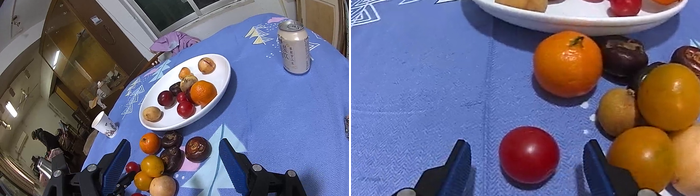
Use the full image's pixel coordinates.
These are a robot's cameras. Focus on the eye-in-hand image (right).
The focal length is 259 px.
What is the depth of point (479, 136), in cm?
15.8
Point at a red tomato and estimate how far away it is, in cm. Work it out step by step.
Pixel: (529, 155)
Edge pixels: (498, 153), (559, 159)
Apparent size = √((559 − 498)² + (159 − 153)²) = 61 px
Physical size ≈ 3.1 cm
Depth = focal length × physical size / apparent size = 259 × 3.1 / 61 = 13.2 cm
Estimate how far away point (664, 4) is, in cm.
23.4
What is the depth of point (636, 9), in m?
0.213
